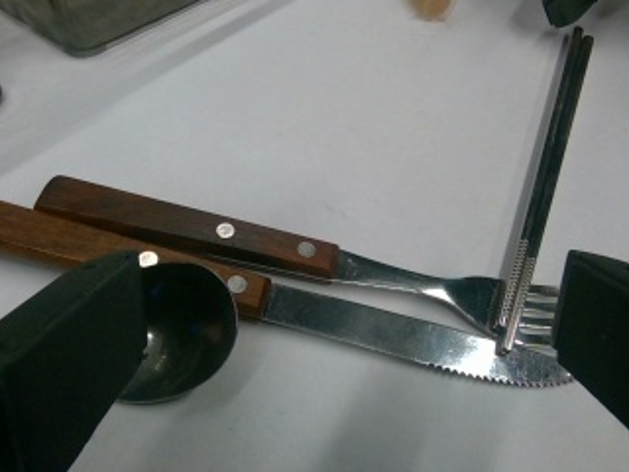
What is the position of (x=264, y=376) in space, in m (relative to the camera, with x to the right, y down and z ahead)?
(-0.014, 0.040, 0.122)

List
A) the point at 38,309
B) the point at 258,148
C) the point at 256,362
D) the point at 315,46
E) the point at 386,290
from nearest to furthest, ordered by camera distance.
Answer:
the point at 38,309 → the point at 256,362 → the point at 386,290 → the point at 258,148 → the point at 315,46

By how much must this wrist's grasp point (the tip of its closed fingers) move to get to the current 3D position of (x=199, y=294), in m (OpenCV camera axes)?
(-0.040, 0.009, 0.003)

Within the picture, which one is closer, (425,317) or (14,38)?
(425,317)

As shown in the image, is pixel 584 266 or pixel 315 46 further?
pixel 315 46

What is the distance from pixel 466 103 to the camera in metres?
0.217

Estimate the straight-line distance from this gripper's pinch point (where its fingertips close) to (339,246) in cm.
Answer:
4.0

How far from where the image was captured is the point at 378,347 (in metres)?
0.129

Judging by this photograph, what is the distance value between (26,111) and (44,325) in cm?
14.5

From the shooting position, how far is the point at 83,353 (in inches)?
2.61

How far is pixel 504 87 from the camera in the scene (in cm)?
23.1

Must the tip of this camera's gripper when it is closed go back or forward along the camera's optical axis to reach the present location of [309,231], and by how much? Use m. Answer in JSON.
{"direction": "forward", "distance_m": 0.042}

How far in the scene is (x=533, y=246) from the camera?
0.540 feet

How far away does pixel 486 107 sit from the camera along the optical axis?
0.218 m

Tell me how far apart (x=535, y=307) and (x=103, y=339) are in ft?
0.445

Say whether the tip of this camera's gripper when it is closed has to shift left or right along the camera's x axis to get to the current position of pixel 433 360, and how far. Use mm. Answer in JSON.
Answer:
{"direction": "right", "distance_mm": 27}

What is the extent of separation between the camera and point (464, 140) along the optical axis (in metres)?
0.199

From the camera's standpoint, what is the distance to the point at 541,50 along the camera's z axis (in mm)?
263

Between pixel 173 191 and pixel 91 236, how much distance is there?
37 mm

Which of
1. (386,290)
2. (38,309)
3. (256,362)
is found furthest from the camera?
(386,290)

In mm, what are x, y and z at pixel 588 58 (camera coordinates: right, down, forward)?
(169, -109, 262)

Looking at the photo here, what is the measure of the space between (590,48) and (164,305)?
0.978 ft

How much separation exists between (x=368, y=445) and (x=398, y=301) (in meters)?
0.046

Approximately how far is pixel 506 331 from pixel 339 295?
0.055 metres

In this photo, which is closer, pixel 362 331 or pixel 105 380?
pixel 105 380

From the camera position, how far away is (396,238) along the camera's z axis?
15.9 cm

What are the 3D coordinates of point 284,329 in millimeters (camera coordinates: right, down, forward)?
(-9, 29, 132)
